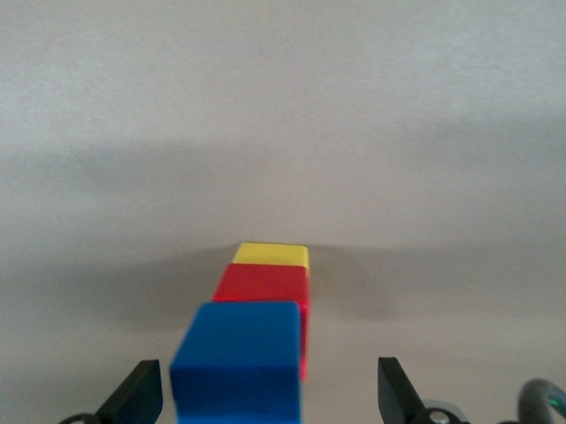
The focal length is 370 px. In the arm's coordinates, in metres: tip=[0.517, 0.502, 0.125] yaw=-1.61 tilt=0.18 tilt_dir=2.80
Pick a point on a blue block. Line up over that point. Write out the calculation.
Blue block: pixel (235, 383)
Going straight down, the gripper lands at: (269, 364)
Offset right in the picture: about -0.010 m
Offset up in the picture: about 0.010 m, ignoring height (the point only appears below the landing spot because of the viewpoint)
Picture right, in the arm's axes = (cos(yaw), sin(yaw)) = (cos(-1.61), sin(-1.61)) = (-0.039, -0.999)
Picture up, in the arm's axes = (-sin(yaw), cos(yaw)) = (0.999, -0.039)
Move = offset right * picture right + offset up * picture up = -0.010 * (-0.039, -0.999) + 0.010 * (0.999, -0.039) = (0.010, 0.010) m
Target = tip + move = (0.517, 0.502) + (0.010, 0.010) = (0.527, 0.512) m
Distance to move = sqrt(0.010^2 + 0.010^2) = 0.014 m
Lined up already (within 0.02 m)? 0.014 < 0.02, so yes
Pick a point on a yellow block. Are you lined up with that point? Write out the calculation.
Yellow block: pixel (250, 252)
Going straight down, the gripper lands at: (269, 364)
Offset right in the picture: about -0.024 m
Offset up in the picture: about 0.016 m
Picture right, in the arm's axes = (cos(yaw), sin(yaw)) = (cos(-1.61), sin(-1.61)) = (-0.039, -0.999)
Picture up, in the arm's axes = (-sin(yaw), cos(yaw)) = (0.999, -0.039)
Move = offset right * picture right + offset up * picture up = -0.024 * (-0.039, -0.999) + 0.016 * (0.999, -0.039) = (0.017, 0.023) m
Target = tip + move = (0.517, 0.502) + (0.017, 0.023) = (0.534, 0.525) m
Distance to move = sqrt(0.017^2 + 0.023^2) = 0.029 m
Lined up (within 0.02 m)? 0.029 >= 0.02, so no
